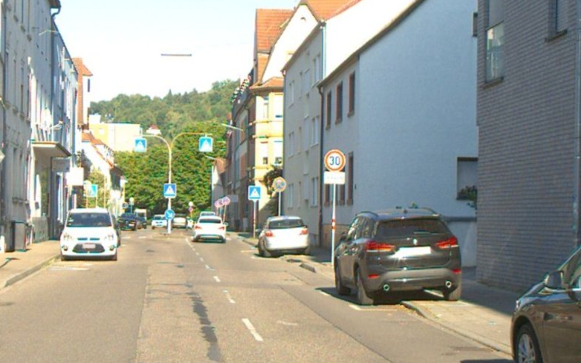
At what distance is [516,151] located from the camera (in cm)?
2447

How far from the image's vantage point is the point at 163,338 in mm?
14953

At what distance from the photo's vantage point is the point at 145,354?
13244 millimetres

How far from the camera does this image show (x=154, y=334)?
50.3 feet

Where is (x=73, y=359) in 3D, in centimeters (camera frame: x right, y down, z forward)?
(-229, 179, 1245)

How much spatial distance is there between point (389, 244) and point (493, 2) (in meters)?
8.04

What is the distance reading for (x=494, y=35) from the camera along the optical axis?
2652 cm

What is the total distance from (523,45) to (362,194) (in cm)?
2018

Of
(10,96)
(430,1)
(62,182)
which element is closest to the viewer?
(10,96)

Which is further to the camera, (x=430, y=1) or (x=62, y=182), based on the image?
(x=62, y=182)

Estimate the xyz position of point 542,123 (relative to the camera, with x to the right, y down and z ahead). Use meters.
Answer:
(4.63, -1.01, 23.00)

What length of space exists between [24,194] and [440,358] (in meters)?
35.4

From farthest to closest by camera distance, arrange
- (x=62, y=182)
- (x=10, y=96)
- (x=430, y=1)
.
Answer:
1. (x=62, y=182)
2. (x=430, y=1)
3. (x=10, y=96)

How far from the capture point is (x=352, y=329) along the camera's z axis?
17.2 m

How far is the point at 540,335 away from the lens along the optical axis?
11490 millimetres

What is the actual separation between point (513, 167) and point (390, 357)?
38.0ft

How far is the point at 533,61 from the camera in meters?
23.6

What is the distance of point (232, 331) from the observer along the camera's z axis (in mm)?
16162

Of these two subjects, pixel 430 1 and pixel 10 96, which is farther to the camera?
pixel 430 1

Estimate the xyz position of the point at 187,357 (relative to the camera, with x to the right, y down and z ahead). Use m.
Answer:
(-1.12, 1.84, 13.07)

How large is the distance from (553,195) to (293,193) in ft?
144

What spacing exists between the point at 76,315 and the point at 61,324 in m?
1.41
